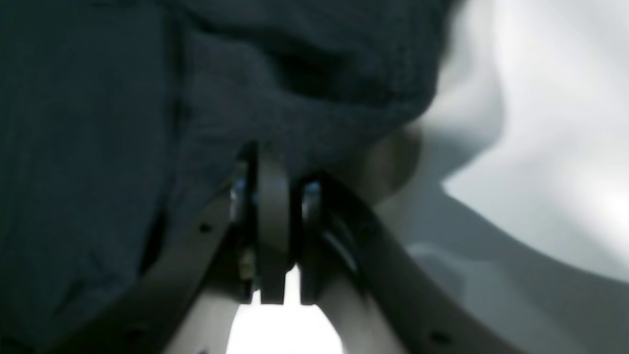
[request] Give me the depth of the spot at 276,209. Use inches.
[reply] 3.6in.
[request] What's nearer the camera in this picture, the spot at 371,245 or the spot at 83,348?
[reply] The spot at 83,348.
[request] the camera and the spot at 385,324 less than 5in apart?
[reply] Yes.
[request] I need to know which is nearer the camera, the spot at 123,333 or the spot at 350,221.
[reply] The spot at 123,333.
